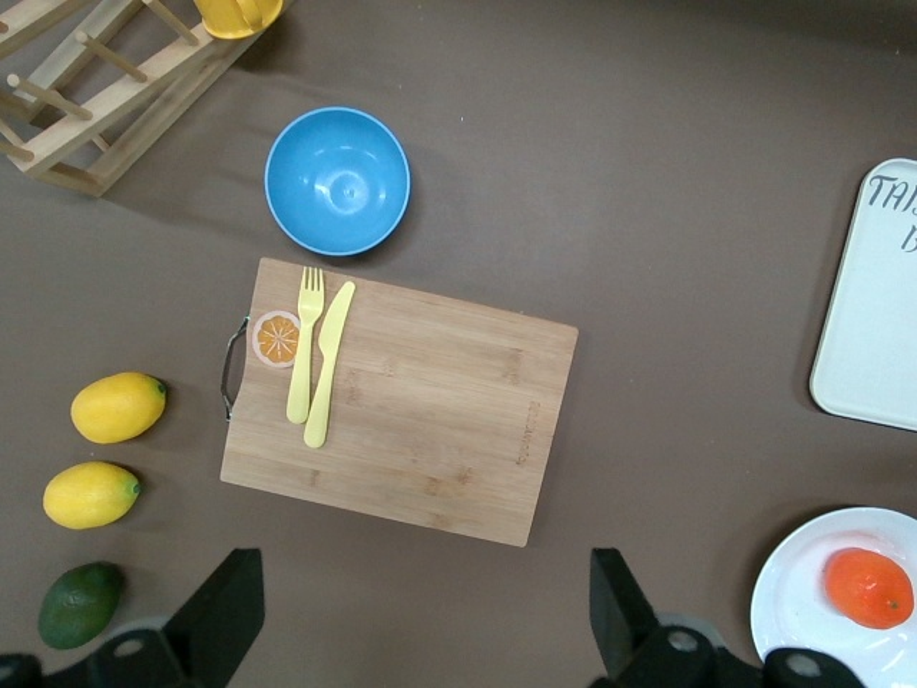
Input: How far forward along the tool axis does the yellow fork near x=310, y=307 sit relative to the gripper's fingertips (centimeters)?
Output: 39.4 centimeters
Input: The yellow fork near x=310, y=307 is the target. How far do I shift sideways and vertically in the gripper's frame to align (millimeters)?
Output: Left: 142 millimeters / up: 71 millimeters
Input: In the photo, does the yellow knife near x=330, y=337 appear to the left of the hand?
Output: Yes
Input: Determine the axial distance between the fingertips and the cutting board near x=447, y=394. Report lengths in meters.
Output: 0.401 meters
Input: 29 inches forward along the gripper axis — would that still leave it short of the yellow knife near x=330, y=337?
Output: No
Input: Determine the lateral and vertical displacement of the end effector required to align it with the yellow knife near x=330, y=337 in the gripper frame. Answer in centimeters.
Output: Left: 12.3 centimeters / up: 4.0 centimeters
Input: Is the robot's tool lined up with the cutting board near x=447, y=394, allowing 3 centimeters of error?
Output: Yes
